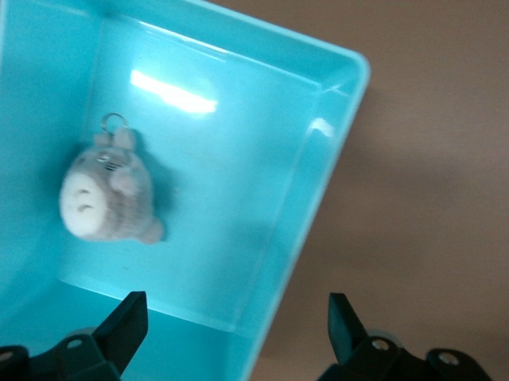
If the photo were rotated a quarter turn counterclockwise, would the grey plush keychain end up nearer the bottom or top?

bottom

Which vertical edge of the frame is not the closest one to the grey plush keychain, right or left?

right

